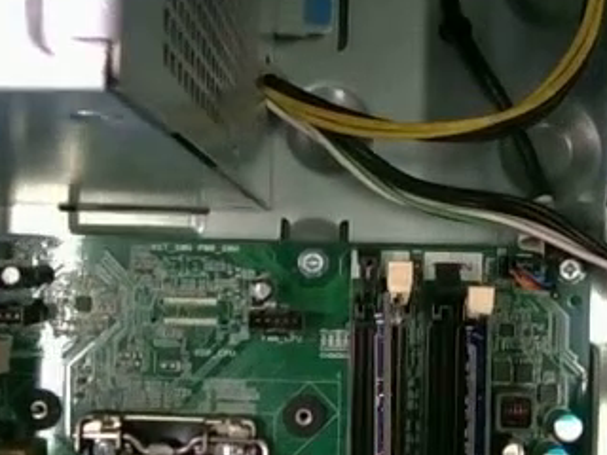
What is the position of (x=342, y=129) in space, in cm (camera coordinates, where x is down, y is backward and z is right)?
(-2.5, -19.5, 1.0)

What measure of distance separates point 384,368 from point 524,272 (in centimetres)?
4.7

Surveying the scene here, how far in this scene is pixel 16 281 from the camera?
0.695ft

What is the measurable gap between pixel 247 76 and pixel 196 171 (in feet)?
0.140

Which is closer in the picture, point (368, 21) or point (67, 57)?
point (67, 57)

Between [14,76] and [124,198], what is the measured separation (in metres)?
0.131

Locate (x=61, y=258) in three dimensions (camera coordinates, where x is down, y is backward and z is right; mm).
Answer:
(9, -217, -68)

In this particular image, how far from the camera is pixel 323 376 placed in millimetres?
210

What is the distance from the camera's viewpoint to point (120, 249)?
0.216 m

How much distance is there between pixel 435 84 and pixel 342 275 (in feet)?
0.210

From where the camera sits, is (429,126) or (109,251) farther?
(109,251)

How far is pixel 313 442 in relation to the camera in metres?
0.209

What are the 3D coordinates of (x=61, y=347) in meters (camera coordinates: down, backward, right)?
(0.034, -0.215, -0.068)

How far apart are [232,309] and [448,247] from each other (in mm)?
64

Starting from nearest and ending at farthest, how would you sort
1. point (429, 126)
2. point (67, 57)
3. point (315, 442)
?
1. point (67, 57)
2. point (429, 126)
3. point (315, 442)

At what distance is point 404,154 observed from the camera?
0.719 ft

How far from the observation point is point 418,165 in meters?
0.219

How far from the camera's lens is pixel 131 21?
0.259ft

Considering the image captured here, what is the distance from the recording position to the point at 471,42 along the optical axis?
0.729ft

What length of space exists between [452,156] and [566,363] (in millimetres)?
67

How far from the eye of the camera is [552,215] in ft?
0.669

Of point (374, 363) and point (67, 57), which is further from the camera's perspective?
point (374, 363)

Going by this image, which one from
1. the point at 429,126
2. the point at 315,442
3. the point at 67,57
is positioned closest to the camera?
the point at 67,57
